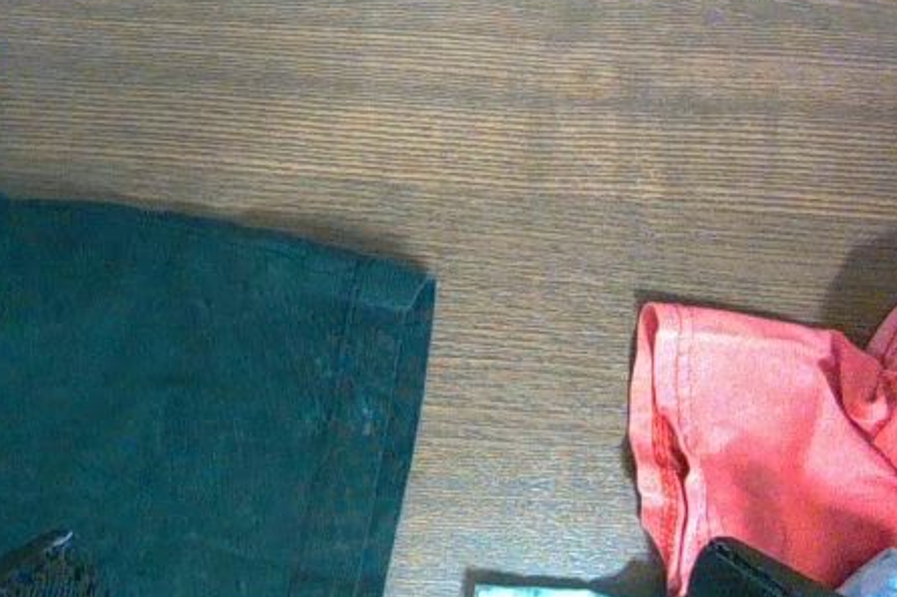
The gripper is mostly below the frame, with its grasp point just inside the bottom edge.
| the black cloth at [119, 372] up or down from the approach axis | down |
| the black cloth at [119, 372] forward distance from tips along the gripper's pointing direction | 0.146 meters |
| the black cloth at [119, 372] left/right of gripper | left |
